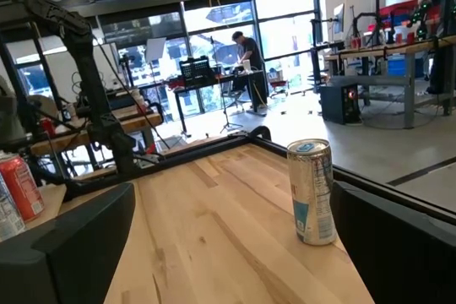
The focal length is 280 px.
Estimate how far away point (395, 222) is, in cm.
7.3
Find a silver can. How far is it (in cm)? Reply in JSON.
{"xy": [309, 151], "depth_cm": 32.5}
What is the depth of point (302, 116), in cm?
400.0
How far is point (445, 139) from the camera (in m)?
2.455
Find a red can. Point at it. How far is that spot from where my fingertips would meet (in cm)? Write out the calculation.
Where the fingertips would meet: at (239, 200), depth ≈ 10.9 cm
Red can: at (13, 165), depth ≈ 47.5 cm
Forward = object depth - fingertip depth = 47.5 - 10.9 = 36.6 cm
Right of the fingertips ≈ -35.9 cm
Down from the fingertips ≈ 0.4 cm
Total distance = √(forward² + right² + down²) = √(36.6² + (-35.9)² + 0.4²) = 51.3 cm
